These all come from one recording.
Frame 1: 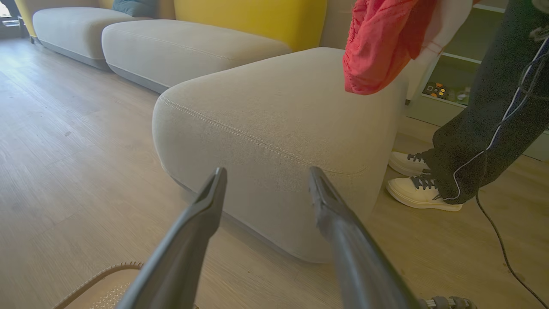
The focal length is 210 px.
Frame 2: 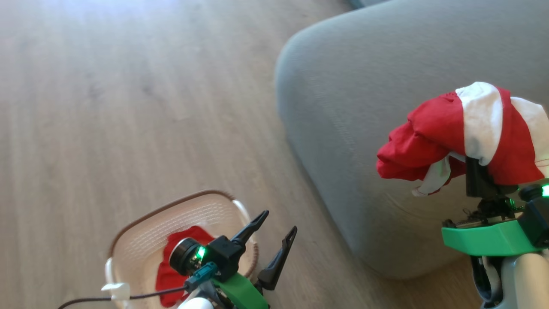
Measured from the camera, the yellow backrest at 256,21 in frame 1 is 46.9 in away.
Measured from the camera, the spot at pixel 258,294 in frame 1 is 19.1 in away.
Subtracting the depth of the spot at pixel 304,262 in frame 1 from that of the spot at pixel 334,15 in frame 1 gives 25.2 in.
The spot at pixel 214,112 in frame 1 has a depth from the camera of 17.9 in.
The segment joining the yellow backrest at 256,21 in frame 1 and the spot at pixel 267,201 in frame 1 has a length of 44.6 in.
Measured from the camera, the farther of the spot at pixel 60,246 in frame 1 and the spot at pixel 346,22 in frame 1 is the spot at pixel 346,22 in frame 1.
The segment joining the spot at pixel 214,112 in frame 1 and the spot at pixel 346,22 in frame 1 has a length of 44.4 in.
